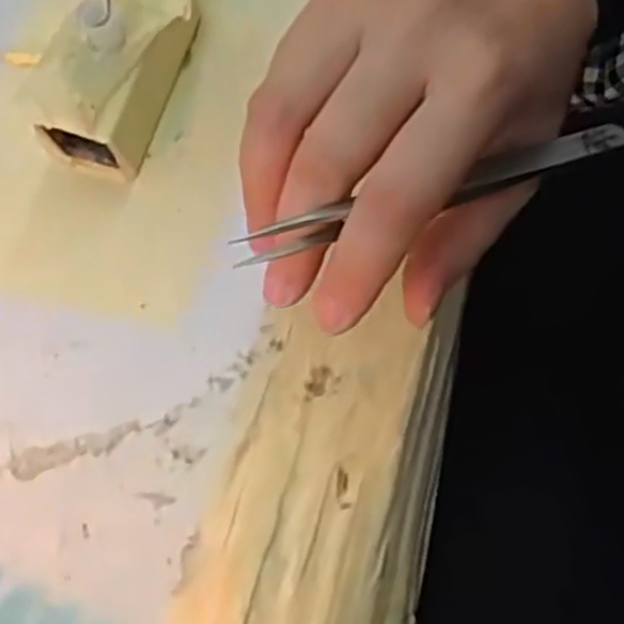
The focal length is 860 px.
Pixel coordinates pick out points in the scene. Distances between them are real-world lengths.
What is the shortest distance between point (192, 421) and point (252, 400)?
2.2cm

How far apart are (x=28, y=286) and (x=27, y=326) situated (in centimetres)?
1.5

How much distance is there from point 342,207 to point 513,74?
57 mm

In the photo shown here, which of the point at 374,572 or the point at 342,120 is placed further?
the point at 374,572

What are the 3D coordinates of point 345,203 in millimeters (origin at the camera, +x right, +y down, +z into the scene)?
(9, -29, 228)

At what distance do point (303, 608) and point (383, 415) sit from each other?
0.222ft

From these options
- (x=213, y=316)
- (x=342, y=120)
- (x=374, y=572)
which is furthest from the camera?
(x=213, y=316)

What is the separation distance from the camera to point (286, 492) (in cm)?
29.4

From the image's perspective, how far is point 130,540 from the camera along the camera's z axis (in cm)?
29.8

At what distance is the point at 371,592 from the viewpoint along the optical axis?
28.4cm

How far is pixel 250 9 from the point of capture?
35.0 cm

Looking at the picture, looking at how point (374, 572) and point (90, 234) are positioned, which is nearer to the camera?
point (374, 572)

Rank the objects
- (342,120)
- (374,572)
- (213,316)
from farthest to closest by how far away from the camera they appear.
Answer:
(213,316)
(374,572)
(342,120)

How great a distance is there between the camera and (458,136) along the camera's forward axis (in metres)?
0.215

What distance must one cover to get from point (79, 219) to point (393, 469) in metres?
0.151

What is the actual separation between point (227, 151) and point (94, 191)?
0.053 m

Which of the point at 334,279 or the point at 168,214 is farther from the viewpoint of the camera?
the point at 168,214

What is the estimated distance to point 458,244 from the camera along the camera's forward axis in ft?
0.799

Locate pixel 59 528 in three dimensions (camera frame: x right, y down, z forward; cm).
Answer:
(-8.5, 7.3, 30.0)

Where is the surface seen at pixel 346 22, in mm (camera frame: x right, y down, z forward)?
(10, -79, 230)

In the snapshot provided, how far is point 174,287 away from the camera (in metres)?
0.320

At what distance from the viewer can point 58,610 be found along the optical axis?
0.293 metres

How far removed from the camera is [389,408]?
299 millimetres
